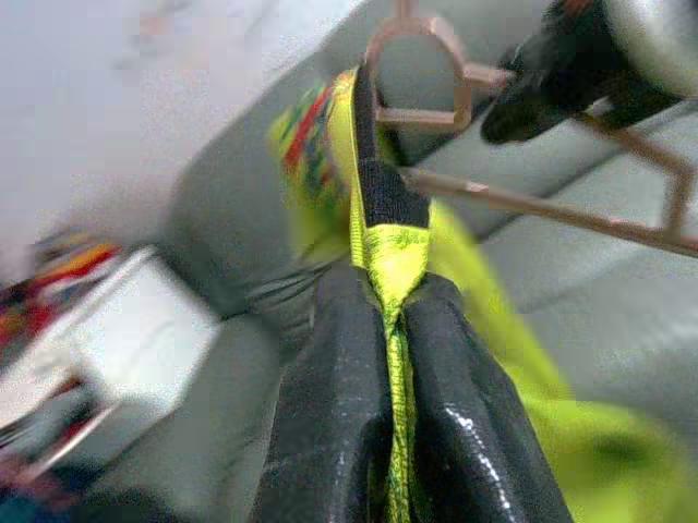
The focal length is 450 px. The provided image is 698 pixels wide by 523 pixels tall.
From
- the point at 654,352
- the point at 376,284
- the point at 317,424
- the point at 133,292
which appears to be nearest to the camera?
the point at 317,424

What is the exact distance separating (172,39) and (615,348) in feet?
3.67

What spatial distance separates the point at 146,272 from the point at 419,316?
104.4 cm

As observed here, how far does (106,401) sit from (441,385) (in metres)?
0.94

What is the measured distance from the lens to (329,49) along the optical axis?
3.195ft

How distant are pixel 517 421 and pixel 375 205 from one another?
2.07 inches

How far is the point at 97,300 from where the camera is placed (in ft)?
2.86

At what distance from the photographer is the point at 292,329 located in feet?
3.21

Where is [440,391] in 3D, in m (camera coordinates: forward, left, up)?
(0.060, -0.012, -0.018)

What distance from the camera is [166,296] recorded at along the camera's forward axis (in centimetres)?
100.1

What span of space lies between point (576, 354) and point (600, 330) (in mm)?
43

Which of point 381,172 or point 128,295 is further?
point 128,295

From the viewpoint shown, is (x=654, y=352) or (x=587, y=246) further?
(x=587, y=246)

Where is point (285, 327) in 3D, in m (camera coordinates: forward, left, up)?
(0.984, 0.153, -0.149)

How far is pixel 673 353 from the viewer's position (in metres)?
0.48

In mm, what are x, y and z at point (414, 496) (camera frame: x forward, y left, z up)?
(63, -9, -34)

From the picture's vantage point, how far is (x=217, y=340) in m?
1.02

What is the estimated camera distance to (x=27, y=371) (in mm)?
791

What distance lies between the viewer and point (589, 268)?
2.143 feet

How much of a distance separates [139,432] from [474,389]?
0.98m

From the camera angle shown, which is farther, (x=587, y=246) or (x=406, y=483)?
(x=587, y=246)

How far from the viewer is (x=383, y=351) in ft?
0.22

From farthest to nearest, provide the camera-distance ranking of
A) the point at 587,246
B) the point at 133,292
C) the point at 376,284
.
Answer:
the point at 133,292 → the point at 587,246 → the point at 376,284
